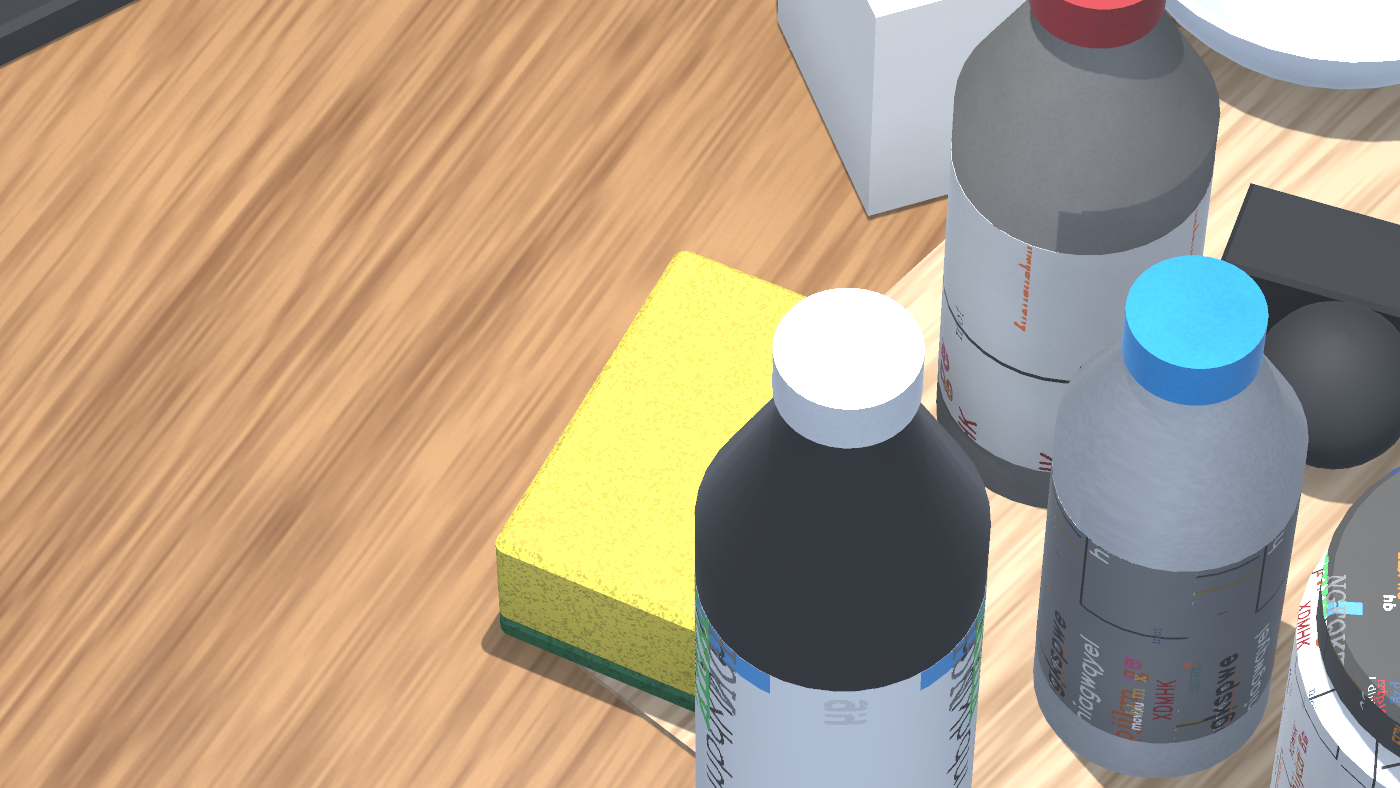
(1) Depth to the spot at (396, 57), please. Report lengths in metres.
Solution: 1.32 m
(2) Which object, the spot at (742, 407) or the bottle near (840, 569), has more distance to the camera?
Solution: The spot at (742, 407)
(3) How much distance separates the camera from the ball near (1341, 379), in metres?
Solution: 1.21 m
(4) What's the as-the-crow-flies distance from the spot at (396, 57) to the ball near (1341, 379), in metres?
Solution: 0.26 m
